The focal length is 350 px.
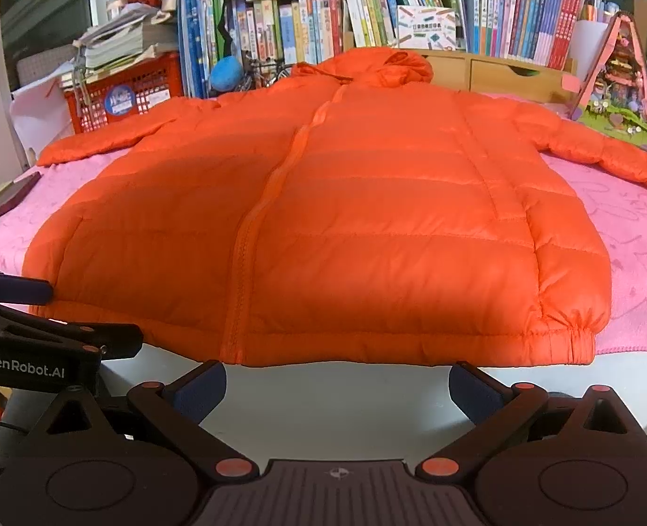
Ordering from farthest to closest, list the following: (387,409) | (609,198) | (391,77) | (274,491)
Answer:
1. (391,77)
2. (609,198)
3. (387,409)
4. (274,491)

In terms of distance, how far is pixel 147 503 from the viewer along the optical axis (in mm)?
41

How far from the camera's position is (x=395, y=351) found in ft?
0.505

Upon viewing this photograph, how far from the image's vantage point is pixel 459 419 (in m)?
0.128

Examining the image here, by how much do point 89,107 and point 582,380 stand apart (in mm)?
988

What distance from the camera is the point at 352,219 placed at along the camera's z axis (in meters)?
0.185

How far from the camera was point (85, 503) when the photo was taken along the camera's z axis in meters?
0.037

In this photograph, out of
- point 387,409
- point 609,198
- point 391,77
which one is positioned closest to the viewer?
point 387,409

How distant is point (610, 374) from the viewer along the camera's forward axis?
0.122 m

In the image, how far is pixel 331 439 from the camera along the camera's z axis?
129 mm

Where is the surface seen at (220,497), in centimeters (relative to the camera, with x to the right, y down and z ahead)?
(-1.7, 3.8, 4.6)

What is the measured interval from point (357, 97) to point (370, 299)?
362mm

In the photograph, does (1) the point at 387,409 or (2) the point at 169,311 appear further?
(2) the point at 169,311

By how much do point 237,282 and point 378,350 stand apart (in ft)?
0.257

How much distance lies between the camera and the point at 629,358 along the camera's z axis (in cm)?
12.6

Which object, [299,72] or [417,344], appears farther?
[299,72]

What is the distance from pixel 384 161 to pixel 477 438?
0.663 ft

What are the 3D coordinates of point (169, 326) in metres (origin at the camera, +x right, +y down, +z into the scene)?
(-0.084, 0.033, 0.177)

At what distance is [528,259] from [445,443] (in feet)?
0.318

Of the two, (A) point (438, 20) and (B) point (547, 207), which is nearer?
(B) point (547, 207)

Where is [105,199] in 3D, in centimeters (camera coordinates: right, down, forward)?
(-18.3, -5.5, 25.1)

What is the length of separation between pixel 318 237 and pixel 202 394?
102 millimetres

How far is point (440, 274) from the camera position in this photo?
0.156 metres
